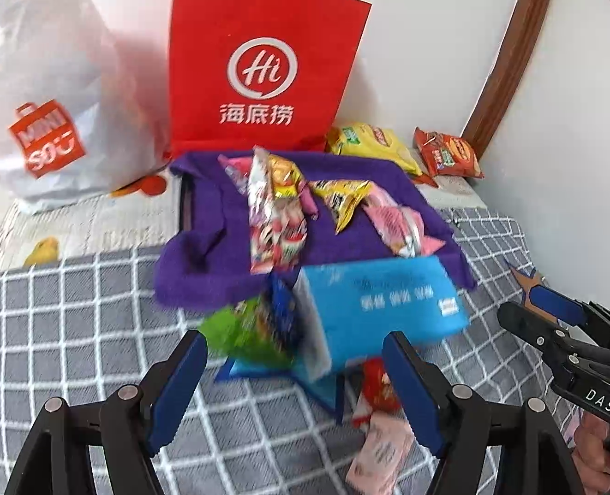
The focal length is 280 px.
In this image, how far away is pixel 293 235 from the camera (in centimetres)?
26.1

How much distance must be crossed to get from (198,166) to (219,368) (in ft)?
0.809

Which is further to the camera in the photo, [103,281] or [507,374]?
[507,374]

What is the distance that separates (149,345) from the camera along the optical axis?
0.681ft

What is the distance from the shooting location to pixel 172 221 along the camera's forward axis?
30.5cm

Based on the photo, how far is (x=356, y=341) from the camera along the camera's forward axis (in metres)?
0.199

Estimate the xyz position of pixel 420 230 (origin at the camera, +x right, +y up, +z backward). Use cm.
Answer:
(13.7, 2.1, -31.7)

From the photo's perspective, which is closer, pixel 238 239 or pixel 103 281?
pixel 103 281

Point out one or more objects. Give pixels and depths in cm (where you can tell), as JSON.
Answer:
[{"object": "white plastic bag", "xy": [47, 92]}, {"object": "pink packet", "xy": [381, 456], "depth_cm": 17.3}, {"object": "purple towel", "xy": [204, 262], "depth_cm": 26.8}, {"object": "red paper bag", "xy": [264, 69], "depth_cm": 29.1}, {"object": "blue cardboard box", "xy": [384, 304], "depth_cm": 22.2}, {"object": "red packet", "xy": [381, 390], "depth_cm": 19.7}]

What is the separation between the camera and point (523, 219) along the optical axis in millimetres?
537

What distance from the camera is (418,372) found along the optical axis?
8.1cm

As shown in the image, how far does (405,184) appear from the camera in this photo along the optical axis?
0.420 meters

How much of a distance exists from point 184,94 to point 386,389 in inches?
14.71

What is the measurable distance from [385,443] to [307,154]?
1.200 feet

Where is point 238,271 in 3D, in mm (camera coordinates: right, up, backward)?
(-65, -23, -275)

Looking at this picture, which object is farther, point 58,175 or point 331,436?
point 58,175

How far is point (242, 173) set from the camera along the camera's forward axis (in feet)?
0.959

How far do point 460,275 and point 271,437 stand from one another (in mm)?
297
